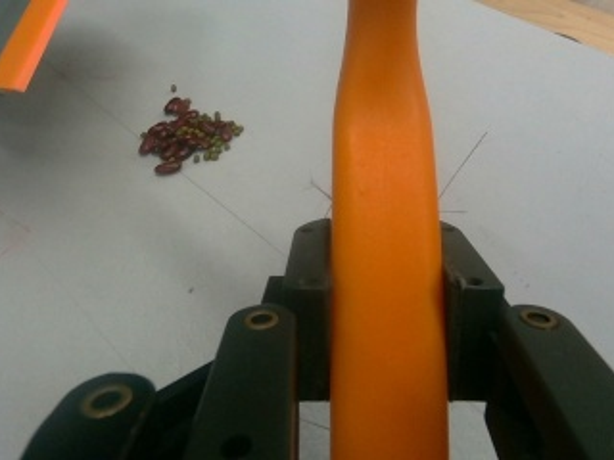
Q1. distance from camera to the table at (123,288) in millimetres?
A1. 228

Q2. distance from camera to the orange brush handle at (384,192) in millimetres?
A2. 89

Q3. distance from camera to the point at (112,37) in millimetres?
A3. 356

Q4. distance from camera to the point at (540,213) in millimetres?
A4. 237

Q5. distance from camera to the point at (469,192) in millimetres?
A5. 249

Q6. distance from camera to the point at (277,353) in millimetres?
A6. 63

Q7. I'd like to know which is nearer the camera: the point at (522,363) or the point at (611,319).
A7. point at (522,363)

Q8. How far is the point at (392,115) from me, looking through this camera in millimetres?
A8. 94

